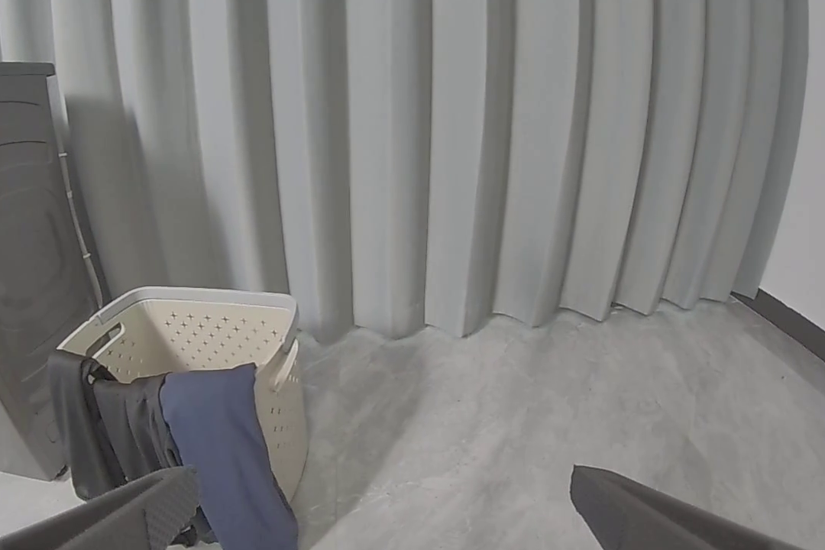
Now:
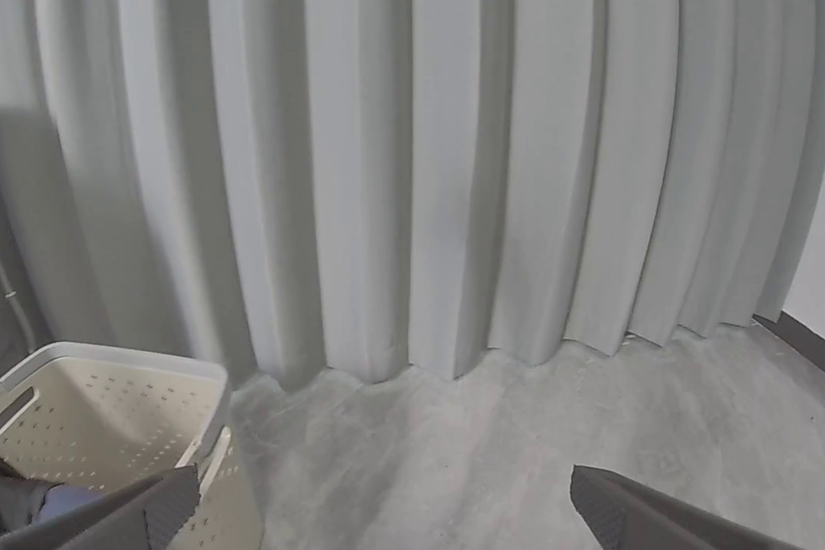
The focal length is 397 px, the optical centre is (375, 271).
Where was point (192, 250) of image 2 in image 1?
[249, 220]
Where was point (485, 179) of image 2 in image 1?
[490, 166]
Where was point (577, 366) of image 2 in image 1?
[570, 329]
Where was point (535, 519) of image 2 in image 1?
[533, 440]
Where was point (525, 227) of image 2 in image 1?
[524, 206]
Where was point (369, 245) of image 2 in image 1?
[395, 218]
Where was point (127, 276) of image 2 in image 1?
[187, 243]
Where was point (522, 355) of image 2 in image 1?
[522, 319]
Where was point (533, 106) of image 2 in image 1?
[530, 106]
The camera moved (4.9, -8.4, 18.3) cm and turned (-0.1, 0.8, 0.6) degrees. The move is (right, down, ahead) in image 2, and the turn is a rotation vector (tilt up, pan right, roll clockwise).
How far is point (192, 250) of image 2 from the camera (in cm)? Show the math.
In image 1: (249, 220)
Lens distortion: too large to triangulate
Depth by eye ≈ 79.3 cm
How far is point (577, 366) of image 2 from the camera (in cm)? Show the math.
In image 1: (570, 329)
Lens distortion: too large to triangulate
Depth by eye ≈ 101.9 cm
